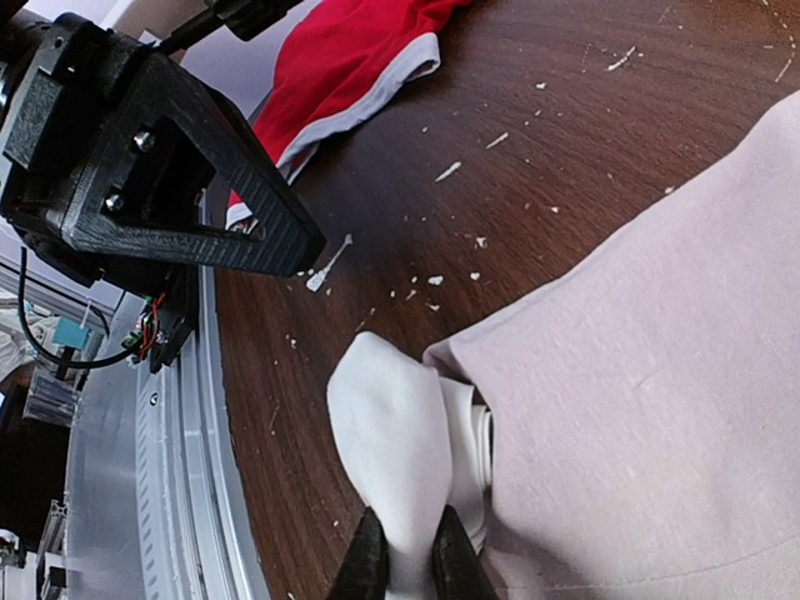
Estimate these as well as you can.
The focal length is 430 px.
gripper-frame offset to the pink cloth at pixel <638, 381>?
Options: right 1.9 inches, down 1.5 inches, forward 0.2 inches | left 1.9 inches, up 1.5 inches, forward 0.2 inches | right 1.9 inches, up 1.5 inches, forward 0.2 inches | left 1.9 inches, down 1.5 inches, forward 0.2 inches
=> right 1.9 inches, up 1.5 inches, forward 0.2 inches
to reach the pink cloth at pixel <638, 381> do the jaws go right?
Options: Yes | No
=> Yes
